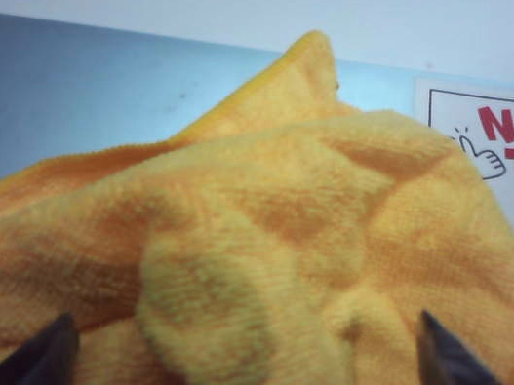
According to the wrist camera, the yellow rag sits relative to the claw's center line at 0.2 cm up.
